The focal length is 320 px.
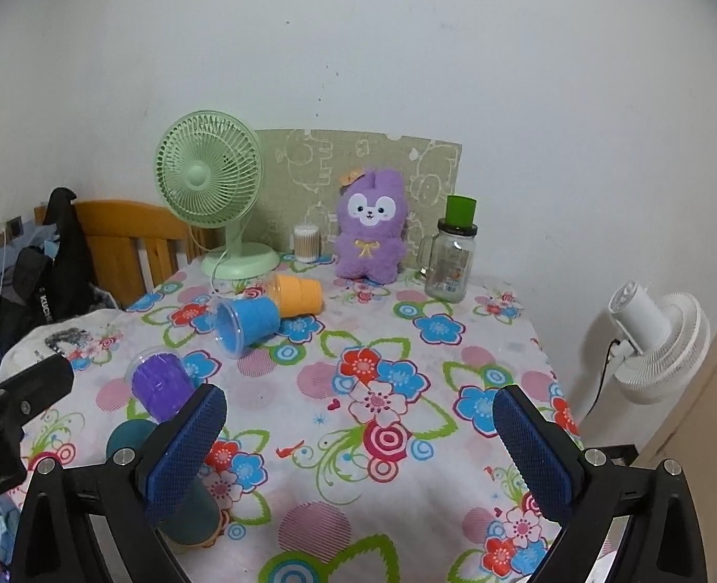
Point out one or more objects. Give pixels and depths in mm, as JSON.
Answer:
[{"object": "purple cup", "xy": [160, 388], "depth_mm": 260}, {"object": "blue cup", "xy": [247, 325], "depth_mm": 386}, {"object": "orange cup", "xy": [299, 296], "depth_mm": 470}]

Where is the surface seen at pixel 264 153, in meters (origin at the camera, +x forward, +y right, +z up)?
(0.656, -0.211, 0.309)

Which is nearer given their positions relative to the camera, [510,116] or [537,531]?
[537,531]

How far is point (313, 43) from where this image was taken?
529 mm

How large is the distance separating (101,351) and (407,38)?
0.785 metres

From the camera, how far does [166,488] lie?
60 millimetres

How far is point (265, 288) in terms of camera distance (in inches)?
22.90

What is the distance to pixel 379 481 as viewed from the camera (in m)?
0.259

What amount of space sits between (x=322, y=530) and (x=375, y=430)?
0.125 m

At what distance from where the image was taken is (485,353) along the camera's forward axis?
44.4 cm

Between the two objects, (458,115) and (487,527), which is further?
(458,115)

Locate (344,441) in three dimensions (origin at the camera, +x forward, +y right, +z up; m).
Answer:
(0.299, -0.014, -0.151)

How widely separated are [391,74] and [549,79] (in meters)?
0.341

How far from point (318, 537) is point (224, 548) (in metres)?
0.079

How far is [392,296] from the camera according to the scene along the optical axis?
1.917ft

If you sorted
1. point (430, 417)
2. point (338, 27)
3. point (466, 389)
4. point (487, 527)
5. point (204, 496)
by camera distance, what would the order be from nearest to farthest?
point (204, 496)
point (487, 527)
point (430, 417)
point (466, 389)
point (338, 27)

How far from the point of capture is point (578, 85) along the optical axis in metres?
0.468

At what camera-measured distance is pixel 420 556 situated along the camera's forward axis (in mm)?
190
